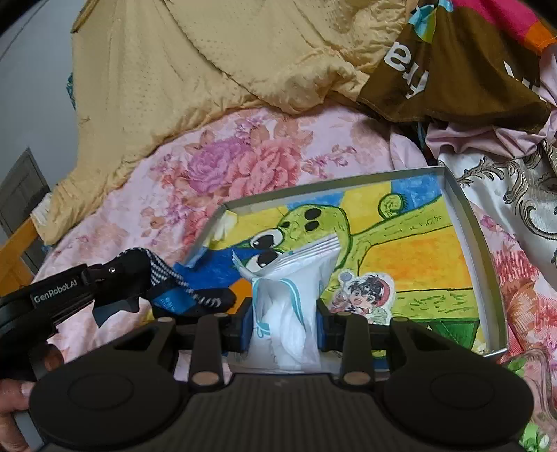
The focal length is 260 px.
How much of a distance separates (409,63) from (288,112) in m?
0.250

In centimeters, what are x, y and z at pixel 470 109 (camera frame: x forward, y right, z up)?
(22.8, 23.8, 16.7)

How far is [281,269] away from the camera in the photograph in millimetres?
134

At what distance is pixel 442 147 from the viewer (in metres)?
0.306

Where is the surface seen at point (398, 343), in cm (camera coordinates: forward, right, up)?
(7.2, 3.7, -3.2)

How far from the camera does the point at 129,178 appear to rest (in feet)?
1.766

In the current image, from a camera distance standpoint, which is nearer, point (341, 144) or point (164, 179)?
point (341, 144)

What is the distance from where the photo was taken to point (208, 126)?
51.4 cm

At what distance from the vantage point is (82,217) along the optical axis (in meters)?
0.512

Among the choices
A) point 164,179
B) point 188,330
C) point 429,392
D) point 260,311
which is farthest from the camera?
point 164,179

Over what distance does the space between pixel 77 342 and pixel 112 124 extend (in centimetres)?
68.0

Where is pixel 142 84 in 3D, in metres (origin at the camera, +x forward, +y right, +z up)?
(0.542, -0.387, 0.440)

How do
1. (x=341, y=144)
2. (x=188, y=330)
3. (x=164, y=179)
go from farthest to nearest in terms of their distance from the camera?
1. (x=164, y=179)
2. (x=341, y=144)
3. (x=188, y=330)

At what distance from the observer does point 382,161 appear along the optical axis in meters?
0.390

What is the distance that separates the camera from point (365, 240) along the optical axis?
0.935 feet

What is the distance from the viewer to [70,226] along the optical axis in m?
0.497

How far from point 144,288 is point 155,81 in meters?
0.647

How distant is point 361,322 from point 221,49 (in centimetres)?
70.5

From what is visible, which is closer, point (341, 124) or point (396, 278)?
point (396, 278)

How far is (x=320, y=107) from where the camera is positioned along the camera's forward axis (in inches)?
18.06

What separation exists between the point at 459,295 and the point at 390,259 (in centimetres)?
8.4

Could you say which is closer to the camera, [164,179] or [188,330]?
[188,330]

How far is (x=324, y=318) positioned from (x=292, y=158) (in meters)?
0.370
